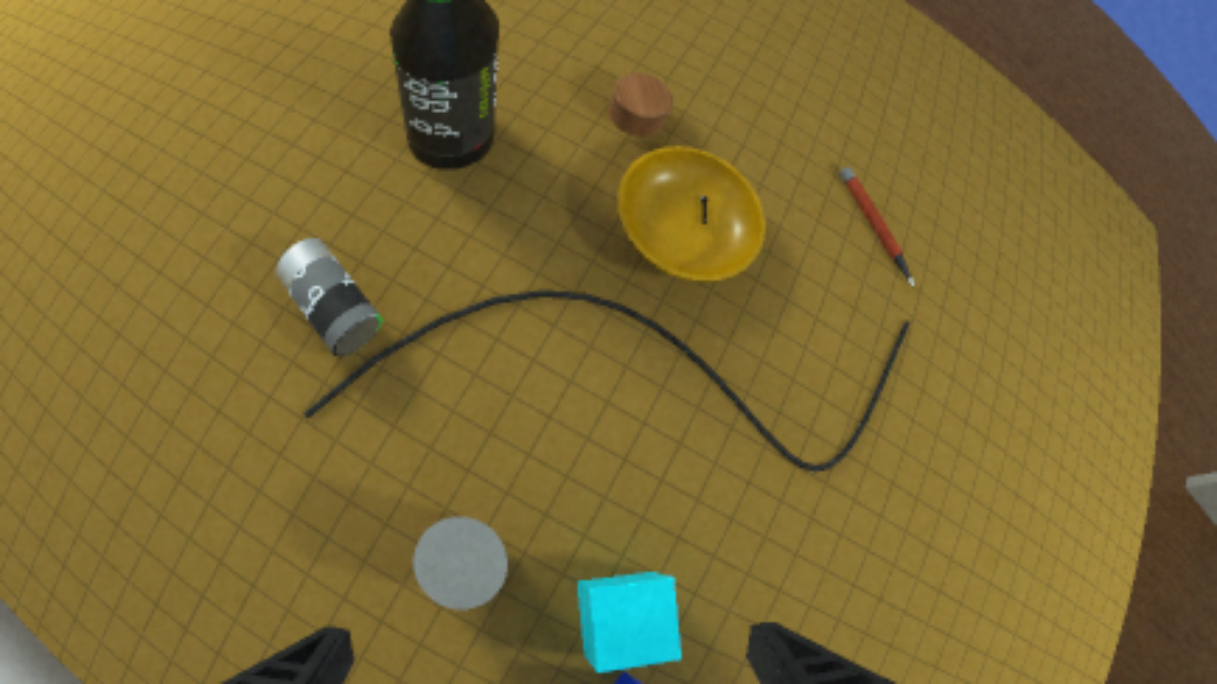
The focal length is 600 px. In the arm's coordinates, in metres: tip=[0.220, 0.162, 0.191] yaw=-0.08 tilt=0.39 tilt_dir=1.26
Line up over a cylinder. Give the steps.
Cylinder: pixel (461, 562)
Spot straight below the gripper: (512, 575)
Offset right in the image ≈ -0.025 m
Offset up in the image ≈ 0.010 m
Image right, in the arm's axes = (cos(yaw), sin(yaw)) = (cos(-0.08), sin(-0.08)) = (0.997, -0.080)
Image up, in the arm's axes = (-sin(yaw), cos(yaw)) = (0.080, 0.997)
Move = offset right · image right + offset up · image up = -0.025 · (0.997, -0.080) + 0.010 · (0.080, 0.997) = (-0.024, 0.012) m
New position = tip + move = (0.220, 0.162) + (-0.024, 0.012) = (0.196, 0.174) m
Distance to move = √((-0.024)² + 0.012²) = 0.027 m
Lined up to begin with (within 0.02 m)? 0.027 ≥ 0.02, so no
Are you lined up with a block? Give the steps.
Block: pixel (629, 620)
Spot straight below the gripper: (512, 575)
Offset right in the image ≈ 0.053 m
Offset up in the image ≈ -0.020 m
Image right, in the arm's axes = (cos(yaw), sin(yaw)) = (cos(-0.08), sin(-0.08)) = (0.997, -0.080)
Image up, in the arm's axes = (-sin(yaw), cos(yaw)) = (0.080, 0.997)
Move = offset right · image right + offset up · image up = 0.053 · (0.997, -0.080) + (-0.020) · (0.080, 0.997) = (0.051, -0.024) m
New position = tip + move = (0.220, 0.162) + (0.051, -0.024) = (0.271, 0.138) m
Distance to move = √(0.051² + (-0.024)²) = 0.056 m
Lined up (within 0.02 m)? 0.056 ≥ 0.02, so no
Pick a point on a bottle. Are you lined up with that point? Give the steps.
Bottle: pixel (447, 60)
Spot straight below the gripper: (512, 575)
Offset right in the image ≈ -0.041 m
Offset up in the image ≈ 0.243 m
Image right, in the arm's axes = (cos(yaw), sin(yaw)) = (cos(-0.08), sin(-0.08)) = (0.997, -0.080)
Image up, in the arm's axes = (-sin(yaw), cos(yaw)) = (0.080, 0.997)
Move = offset right · image right + offset up · image up = -0.041 · (0.997, -0.080) + 0.243 · (0.080, 0.997) = (-0.021, 0.246) m
New position = tip + move = (0.220, 0.162) + (-0.021, 0.246) = (0.199, 0.408) m
Distance to move = √((-0.021)² + 0.246²) = 0.247 m
Lined up (within 0.02 m)? 0.247 ≥ 0.02, so no
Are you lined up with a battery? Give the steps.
Battery: pixel (329, 298)
Spot straight below the gripper: (512, 575)
Offset right in the image ≈ -0.099 m
Offset up in the image ≈ 0.139 m
Image right, in the arm's axes = (cos(yaw), sin(yaw)) = (cos(-0.08), sin(-0.08)) = (0.997, -0.080)
Image up, in the arm's axes = (-sin(yaw), cos(yaw)) = (0.080, 0.997)
Move = offset right · image right + offset up · image up = -0.099 · (0.997, -0.080) + 0.139 · (0.080, 0.997) = (-0.088, 0.147) m
New position = tip + move = (0.220, 0.162) + (-0.088, 0.147) = (0.132, 0.309) m
Distance to move = √((-0.088)² + 0.147²) = 0.171 m
Lined up (within 0.02 m)? 0.171 ≥ 0.02, so no
